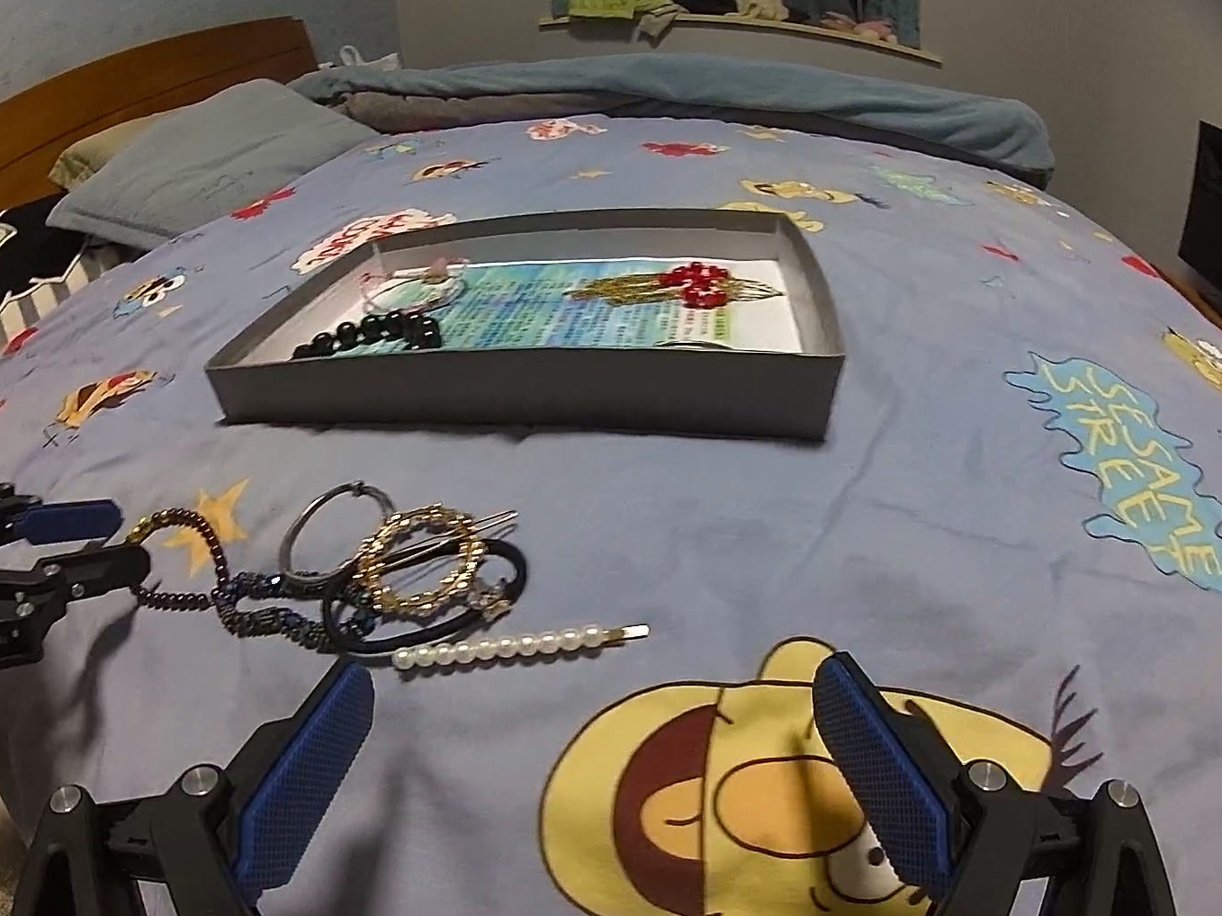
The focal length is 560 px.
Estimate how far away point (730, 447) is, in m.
0.188
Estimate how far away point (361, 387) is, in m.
0.214
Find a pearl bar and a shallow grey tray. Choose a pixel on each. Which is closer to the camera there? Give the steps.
Pearl bar: pixel (552, 642), depth ~ 14.1 cm
Shallow grey tray: pixel (651, 390), depth ~ 18.9 cm
Comparison: 14.1 < 18.9
Closer: pearl bar
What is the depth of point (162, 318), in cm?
40.3
